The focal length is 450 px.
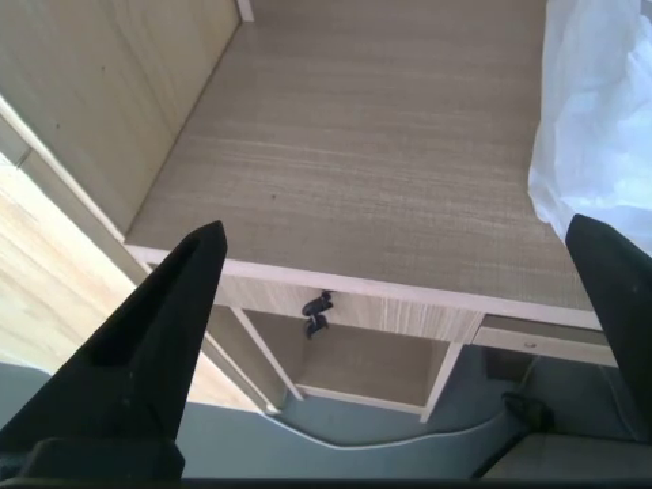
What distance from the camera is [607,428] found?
91.9cm

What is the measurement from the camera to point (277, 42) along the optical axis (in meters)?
0.538

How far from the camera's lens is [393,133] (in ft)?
1.450

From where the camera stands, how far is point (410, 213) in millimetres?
387

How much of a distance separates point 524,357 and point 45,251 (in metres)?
0.984

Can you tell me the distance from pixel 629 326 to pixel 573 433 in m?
1.030

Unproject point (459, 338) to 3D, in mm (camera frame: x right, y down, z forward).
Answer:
(145, 102, 466)

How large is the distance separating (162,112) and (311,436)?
79.1cm

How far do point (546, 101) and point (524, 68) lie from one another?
148 millimetres

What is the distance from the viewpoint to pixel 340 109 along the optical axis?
1.533ft

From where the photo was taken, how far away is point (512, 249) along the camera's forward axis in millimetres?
359

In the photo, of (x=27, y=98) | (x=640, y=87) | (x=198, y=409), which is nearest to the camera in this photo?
(x=640, y=87)

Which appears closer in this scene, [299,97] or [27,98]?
[27,98]

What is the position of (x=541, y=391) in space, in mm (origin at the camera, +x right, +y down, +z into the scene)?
(493, 338, 975)

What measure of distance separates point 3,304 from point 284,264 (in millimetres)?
433

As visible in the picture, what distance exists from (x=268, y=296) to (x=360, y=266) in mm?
141

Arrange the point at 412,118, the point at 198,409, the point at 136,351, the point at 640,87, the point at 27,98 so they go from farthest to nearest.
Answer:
the point at 198,409 > the point at 412,118 > the point at 27,98 > the point at 640,87 > the point at 136,351

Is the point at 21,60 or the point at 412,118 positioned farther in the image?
the point at 412,118

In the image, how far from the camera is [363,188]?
1.336ft

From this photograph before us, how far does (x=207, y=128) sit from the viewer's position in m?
0.467

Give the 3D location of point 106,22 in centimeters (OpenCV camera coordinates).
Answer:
(-16.5, -16.8, 34.8)

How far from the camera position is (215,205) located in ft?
1.351
